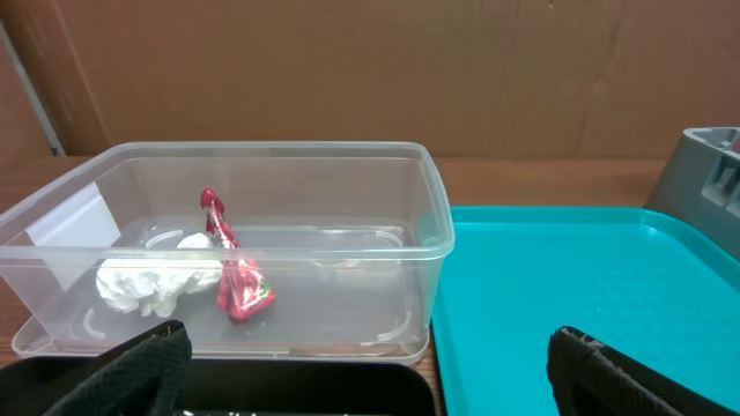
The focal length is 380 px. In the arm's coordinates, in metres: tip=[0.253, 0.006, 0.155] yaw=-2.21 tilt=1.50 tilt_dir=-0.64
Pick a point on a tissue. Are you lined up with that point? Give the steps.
Tissue: at (146, 283)
Spot straight below the gripper: below the picture
Error right in the picture: about -0.169 m
Error up in the picture: about 0.150 m
Picture right, in the arm's axes = (cos(yaw), sin(yaw)) = (cos(-2.21), sin(-2.21)) = (-0.597, -0.803)
Picture up, in the arm's axes = (-sin(yaw), cos(yaw)) = (0.803, -0.597)
Move = error right * picture right + error up * picture up = -0.169 * (-0.597, -0.803) + 0.150 * (0.803, -0.597) = (0.221, 0.046) m
New position = tip + move = (0.253, 0.006) + (0.221, 0.046) = (0.474, 0.052) m
Distance to move = sqrt(0.221^2 + 0.046^2) = 0.226 m
Lined up (within 0.02 m)? 0.226 >= 0.02, so no
